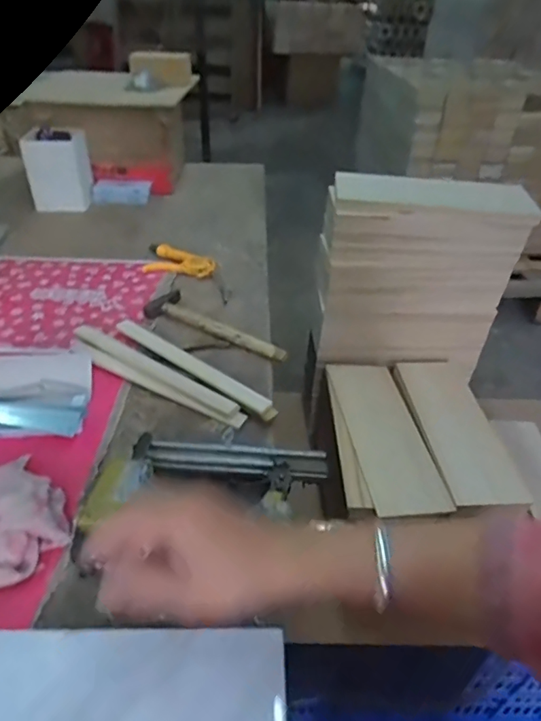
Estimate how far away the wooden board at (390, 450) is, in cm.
72.4
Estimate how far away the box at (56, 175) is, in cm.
109.8
